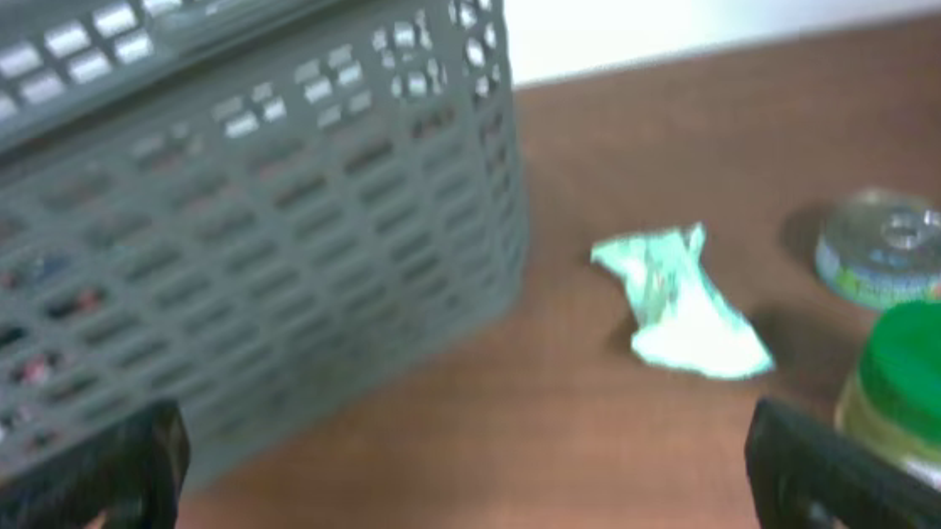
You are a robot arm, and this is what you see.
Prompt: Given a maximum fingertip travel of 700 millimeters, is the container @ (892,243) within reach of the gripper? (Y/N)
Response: Y.

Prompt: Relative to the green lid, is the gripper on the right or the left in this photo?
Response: Left.

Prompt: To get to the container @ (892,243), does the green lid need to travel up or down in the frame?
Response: Up.

